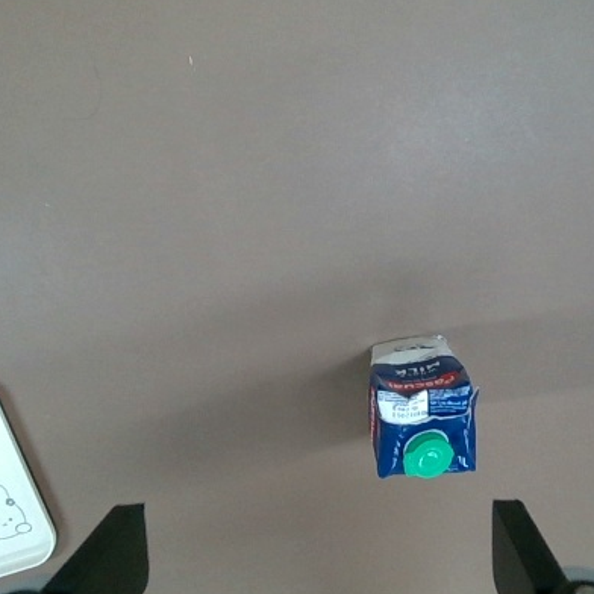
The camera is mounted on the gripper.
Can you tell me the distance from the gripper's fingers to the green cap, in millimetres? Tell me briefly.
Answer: My estimate: 244 millimetres.
